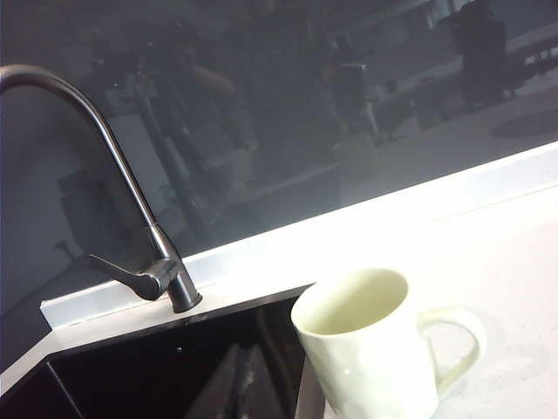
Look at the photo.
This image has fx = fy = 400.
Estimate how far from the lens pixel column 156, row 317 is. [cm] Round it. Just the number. 64
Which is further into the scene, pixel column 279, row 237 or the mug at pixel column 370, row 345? pixel column 279, row 237
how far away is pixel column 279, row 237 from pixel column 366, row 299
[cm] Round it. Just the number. 34
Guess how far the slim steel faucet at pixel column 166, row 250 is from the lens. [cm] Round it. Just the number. 61
